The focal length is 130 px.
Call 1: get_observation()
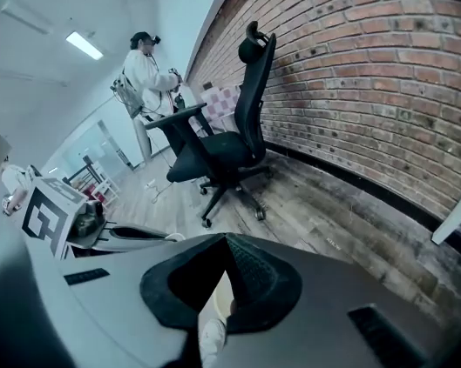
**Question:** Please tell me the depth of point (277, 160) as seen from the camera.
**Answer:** 120.1cm.

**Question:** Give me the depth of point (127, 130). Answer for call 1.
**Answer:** 286.9cm.

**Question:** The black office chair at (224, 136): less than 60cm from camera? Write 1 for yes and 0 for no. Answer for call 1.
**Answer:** 0

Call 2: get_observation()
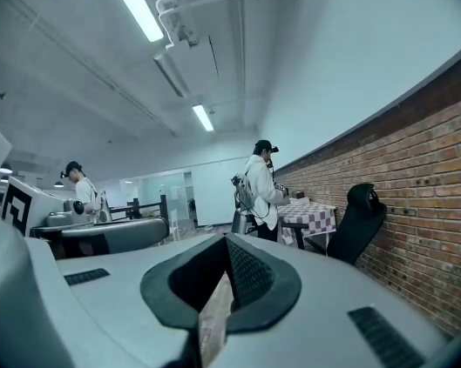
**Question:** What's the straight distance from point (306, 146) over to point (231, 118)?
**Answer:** 269.9cm.

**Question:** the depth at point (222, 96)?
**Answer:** 259.1cm.

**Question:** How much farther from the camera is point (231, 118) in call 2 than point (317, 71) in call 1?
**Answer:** 306.4cm.

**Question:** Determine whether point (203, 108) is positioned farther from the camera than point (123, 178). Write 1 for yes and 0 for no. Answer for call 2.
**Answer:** 0

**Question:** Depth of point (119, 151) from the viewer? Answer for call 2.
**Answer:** 419.7cm.

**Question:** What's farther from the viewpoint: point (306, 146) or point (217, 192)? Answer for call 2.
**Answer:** Point (217, 192).

